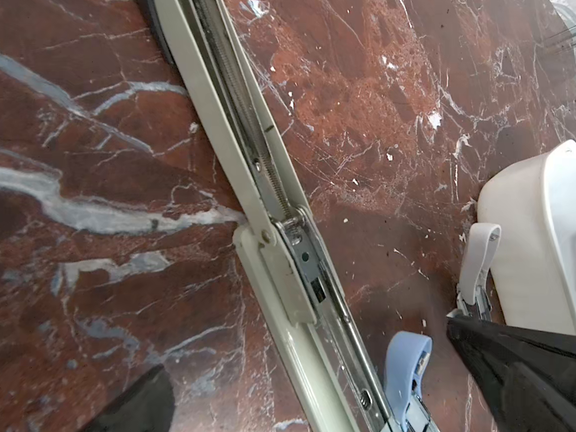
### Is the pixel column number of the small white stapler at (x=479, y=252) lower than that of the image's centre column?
no

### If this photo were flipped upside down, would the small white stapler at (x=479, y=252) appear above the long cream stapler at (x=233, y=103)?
yes

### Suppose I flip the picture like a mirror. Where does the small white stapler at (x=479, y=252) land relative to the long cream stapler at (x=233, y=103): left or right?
left

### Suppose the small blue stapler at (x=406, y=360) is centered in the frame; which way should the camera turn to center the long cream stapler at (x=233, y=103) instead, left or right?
left

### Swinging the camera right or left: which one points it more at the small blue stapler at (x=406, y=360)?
right

